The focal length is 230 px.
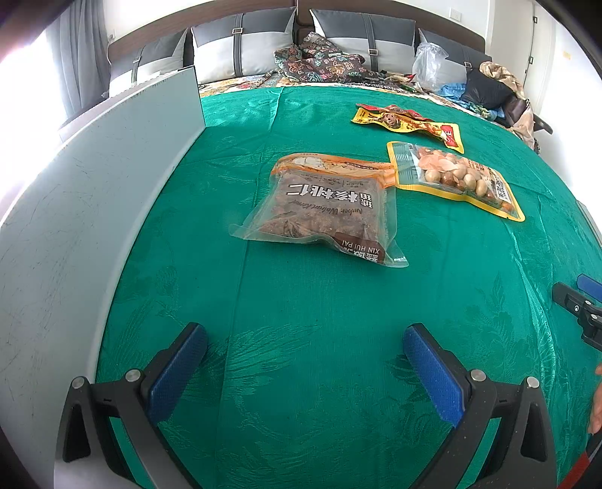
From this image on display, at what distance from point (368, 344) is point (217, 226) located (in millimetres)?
124

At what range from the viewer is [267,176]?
191 mm

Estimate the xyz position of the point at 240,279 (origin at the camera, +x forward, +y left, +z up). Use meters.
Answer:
(0.131, 0.037, -0.012)

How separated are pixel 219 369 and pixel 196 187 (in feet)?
0.508

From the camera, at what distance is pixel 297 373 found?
0.101 meters

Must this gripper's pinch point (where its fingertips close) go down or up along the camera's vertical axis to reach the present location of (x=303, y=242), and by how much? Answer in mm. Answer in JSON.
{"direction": "up", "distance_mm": 45}

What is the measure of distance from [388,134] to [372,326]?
0.248 meters

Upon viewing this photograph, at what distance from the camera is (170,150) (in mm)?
195

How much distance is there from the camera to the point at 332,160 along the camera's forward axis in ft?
0.646

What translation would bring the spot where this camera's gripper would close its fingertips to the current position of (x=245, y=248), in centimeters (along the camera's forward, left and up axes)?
(1.4, 3.6, 4.2)

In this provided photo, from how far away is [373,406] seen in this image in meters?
0.090

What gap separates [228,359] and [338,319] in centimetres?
6.0

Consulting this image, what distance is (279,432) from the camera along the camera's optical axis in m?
0.083

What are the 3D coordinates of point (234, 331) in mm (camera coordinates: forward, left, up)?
(113, 36, -38)

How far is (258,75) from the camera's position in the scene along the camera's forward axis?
2.813ft

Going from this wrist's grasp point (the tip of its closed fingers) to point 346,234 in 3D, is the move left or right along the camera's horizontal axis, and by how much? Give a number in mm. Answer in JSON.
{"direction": "right", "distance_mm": 25}

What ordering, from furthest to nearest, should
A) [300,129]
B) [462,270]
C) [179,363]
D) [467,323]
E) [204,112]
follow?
[204,112], [300,129], [462,270], [467,323], [179,363]

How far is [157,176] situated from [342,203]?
0.568 feet

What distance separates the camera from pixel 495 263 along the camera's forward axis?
13.6 cm

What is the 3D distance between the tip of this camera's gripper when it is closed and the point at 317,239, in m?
0.047

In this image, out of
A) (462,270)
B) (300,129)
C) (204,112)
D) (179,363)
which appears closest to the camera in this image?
(179,363)

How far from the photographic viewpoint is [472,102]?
74.4cm

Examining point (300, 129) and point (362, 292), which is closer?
point (362, 292)

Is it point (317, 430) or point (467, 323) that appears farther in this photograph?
point (467, 323)

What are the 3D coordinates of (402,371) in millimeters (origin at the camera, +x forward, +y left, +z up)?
(99, -50, -56)

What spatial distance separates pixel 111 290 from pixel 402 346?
0.617 ft

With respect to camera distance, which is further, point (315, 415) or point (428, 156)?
point (428, 156)
